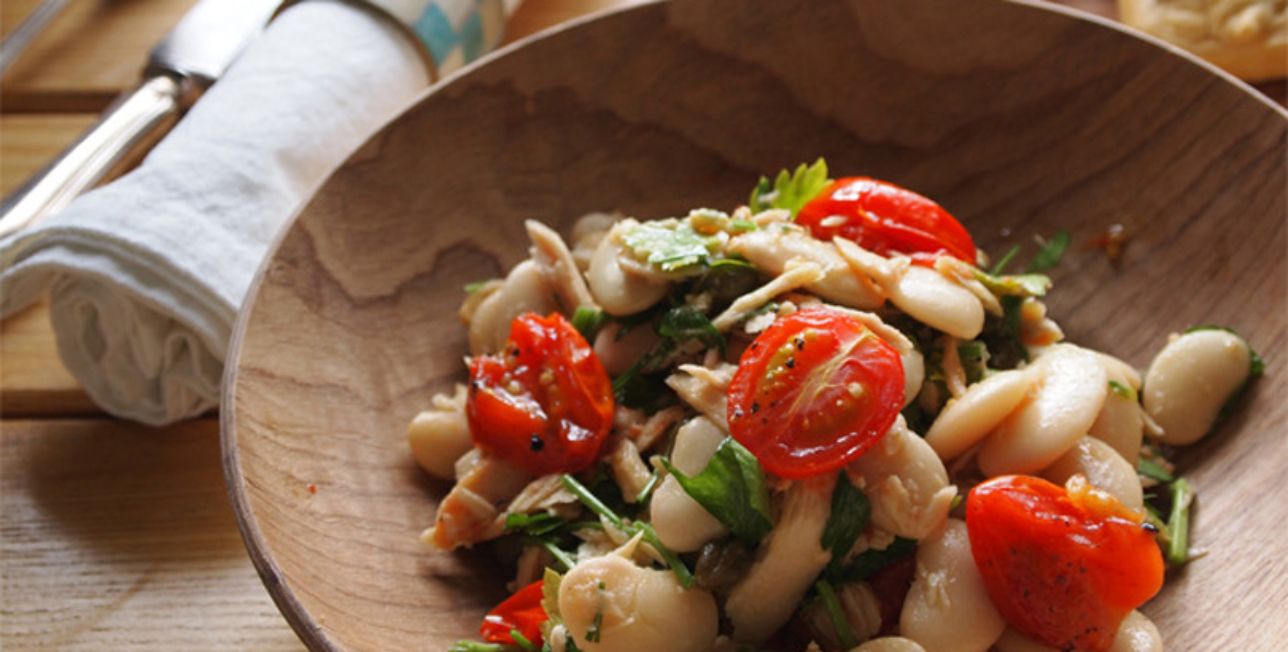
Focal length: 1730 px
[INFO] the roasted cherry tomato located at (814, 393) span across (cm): 2.6
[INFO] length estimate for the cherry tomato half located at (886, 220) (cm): 3.0
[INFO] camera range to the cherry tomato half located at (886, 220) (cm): 29.6
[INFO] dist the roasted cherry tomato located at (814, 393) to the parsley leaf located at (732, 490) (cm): 1.9
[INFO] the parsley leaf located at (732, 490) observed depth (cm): 25.6
